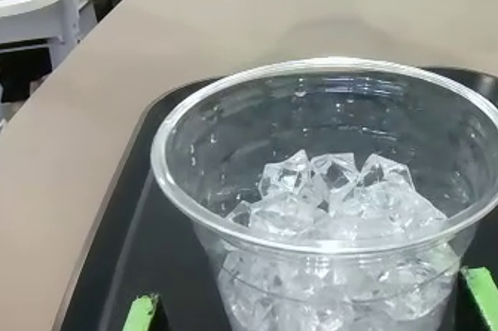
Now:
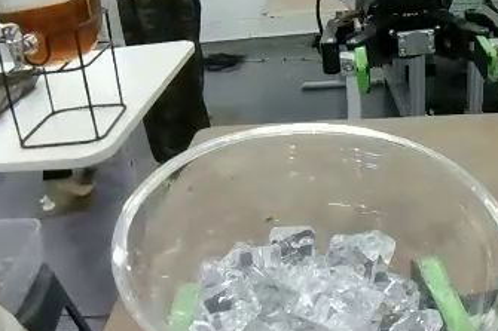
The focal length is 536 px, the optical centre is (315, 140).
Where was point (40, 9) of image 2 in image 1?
out of view
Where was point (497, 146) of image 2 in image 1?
out of view
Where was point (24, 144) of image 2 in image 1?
out of view
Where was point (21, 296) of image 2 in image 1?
out of view
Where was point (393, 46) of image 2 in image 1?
out of view
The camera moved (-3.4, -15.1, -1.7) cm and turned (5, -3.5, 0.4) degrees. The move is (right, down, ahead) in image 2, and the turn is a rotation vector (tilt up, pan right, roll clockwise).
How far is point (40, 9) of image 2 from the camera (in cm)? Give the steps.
In image 1: out of view, so can't triangulate
Estimated depth ~ 65.6 cm
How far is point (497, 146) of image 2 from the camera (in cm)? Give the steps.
In image 1: out of view, so can't triangulate
Estimated depth ~ 67.8 cm
